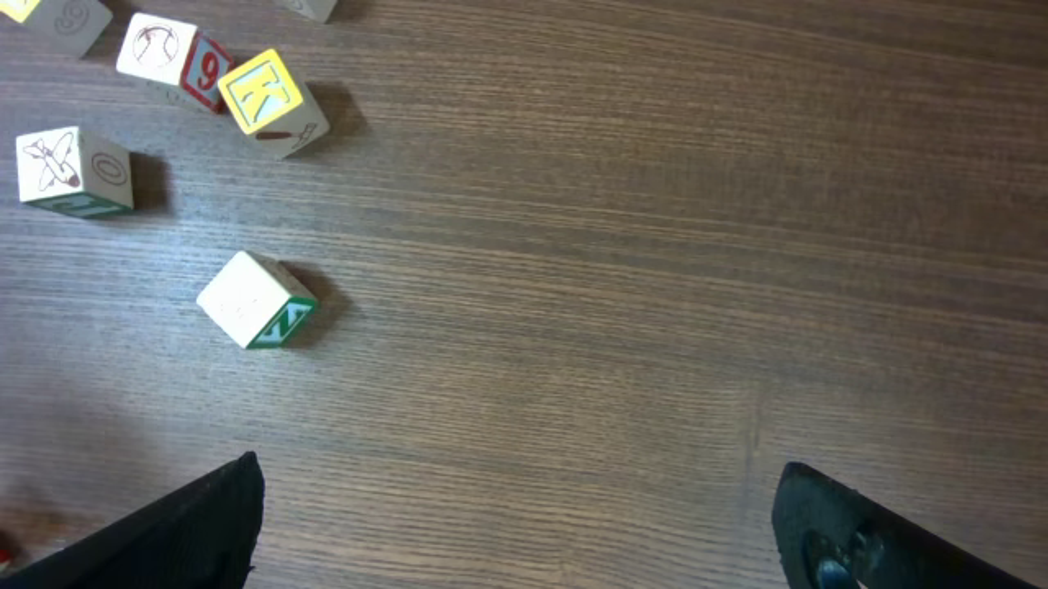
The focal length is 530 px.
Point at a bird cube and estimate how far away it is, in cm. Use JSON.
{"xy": [74, 166], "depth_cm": 22.7}
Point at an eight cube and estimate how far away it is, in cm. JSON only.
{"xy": [274, 108], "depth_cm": 22.7}
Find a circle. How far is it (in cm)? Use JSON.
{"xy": [107, 166], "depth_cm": 24.1}
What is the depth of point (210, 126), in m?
0.259
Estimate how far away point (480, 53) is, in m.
0.258
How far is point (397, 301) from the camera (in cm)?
24.6
